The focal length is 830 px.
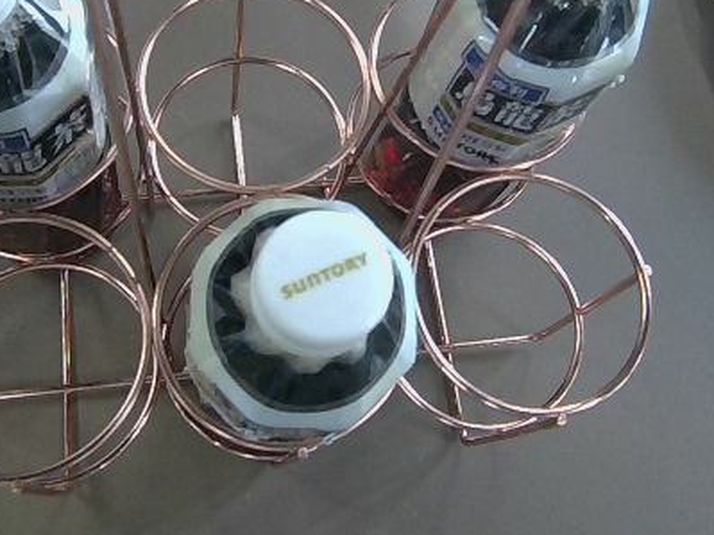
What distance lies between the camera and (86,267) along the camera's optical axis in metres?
0.362

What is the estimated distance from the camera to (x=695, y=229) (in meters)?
0.445

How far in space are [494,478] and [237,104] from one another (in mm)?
216

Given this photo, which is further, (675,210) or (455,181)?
(675,210)

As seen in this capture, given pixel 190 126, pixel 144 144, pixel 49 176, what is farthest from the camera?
pixel 190 126

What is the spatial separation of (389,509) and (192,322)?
196mm

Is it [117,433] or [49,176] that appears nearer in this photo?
[49,176]

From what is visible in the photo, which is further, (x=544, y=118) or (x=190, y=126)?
(x=190, y=126)

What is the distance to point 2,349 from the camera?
0.368m

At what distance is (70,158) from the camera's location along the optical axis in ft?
0.852

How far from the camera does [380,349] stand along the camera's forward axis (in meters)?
0.209

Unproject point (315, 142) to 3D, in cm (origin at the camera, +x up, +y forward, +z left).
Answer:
(6.4, 42.3, 2.1)

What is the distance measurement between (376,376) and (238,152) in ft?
0.742

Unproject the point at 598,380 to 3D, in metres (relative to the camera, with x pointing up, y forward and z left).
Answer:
(-0.053, 0.413, -0.114)

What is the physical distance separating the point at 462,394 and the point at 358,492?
2.63 inches

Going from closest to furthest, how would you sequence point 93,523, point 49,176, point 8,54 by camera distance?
point 8,54
point 49,176
point 93,523

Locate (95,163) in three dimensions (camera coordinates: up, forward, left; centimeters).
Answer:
(3.6, 28.0, 9.0)

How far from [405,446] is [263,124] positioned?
172mm

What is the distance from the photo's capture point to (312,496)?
1.227ft

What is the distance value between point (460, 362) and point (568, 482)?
0.071 metres

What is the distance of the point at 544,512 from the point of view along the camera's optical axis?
15.36 inches

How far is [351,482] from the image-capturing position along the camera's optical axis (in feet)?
1.243

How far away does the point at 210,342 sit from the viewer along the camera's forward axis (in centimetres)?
20.9
